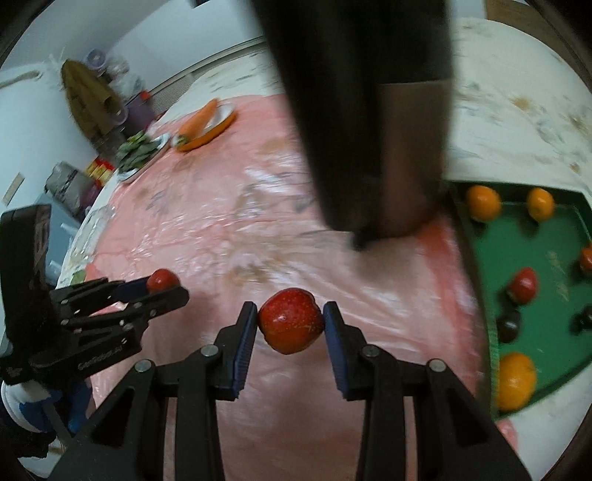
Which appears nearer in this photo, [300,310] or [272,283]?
[300,310]

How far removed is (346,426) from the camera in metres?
0.12

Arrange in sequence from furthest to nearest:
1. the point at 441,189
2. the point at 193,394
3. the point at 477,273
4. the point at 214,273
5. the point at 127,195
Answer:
the point at 127,195 > the point at 214,273 > the point at 441,189 > the point at 477,273 > the point at 193,394

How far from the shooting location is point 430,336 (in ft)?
0.46

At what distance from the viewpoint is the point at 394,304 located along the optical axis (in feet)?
0.54

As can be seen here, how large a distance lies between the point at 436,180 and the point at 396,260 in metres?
0.08

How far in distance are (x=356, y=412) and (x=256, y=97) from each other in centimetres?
58.9

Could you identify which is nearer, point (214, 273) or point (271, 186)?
point (214, 273)

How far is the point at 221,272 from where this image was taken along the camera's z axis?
0.744ft

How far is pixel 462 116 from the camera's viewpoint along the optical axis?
254 mm

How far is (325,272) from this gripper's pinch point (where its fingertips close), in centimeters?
7.8

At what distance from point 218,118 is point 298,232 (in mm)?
404

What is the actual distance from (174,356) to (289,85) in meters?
0.24

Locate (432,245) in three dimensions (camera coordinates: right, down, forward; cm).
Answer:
(13.4, -0.3, 18.4)

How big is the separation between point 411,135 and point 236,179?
0.24 meters

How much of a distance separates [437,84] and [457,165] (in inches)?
7.15

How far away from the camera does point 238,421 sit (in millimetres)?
135

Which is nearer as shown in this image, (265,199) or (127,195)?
(265,199)

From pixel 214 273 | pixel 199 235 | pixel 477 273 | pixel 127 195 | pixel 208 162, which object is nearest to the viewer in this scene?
pixel 477 273

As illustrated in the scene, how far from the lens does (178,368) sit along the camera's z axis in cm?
7.0

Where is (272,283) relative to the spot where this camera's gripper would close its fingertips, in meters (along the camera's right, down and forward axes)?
(-0.017, -0.005, 0.076)

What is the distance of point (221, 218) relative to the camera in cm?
26.9

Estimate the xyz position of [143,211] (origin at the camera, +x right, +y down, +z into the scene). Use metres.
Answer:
(-0.262, -0.066, 0.344)

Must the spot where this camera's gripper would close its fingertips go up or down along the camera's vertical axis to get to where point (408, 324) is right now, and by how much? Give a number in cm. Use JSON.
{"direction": "down", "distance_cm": 2.2}

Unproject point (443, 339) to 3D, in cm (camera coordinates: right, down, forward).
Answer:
(11.7, 7.0, 13.4)

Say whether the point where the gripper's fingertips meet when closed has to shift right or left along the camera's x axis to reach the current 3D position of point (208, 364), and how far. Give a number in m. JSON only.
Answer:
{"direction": "left", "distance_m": 0.030}

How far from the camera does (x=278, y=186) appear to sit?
0.28 meters
